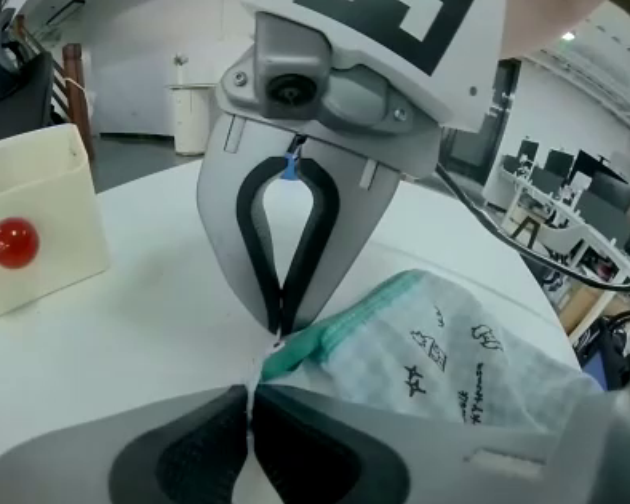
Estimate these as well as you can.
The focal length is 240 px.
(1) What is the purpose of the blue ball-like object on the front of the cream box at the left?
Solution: The ball-like object on the cream box is red, not blue, and its purpose is not evident from the photo.
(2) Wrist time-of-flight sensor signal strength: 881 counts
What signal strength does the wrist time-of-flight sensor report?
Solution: 881 counts
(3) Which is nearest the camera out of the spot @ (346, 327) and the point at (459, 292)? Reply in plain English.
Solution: The spot @ (346, 327), by the look of it.
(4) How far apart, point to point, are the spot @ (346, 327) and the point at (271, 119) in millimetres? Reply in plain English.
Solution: Approximately 114 millimetres.
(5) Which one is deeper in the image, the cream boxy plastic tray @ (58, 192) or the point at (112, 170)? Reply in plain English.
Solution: I'd go with the point at (112, 170).
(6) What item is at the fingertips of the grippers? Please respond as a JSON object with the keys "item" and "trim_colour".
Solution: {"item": "printed fabric", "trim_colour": "green"}
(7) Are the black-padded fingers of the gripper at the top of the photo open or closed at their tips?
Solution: Closed at the tips
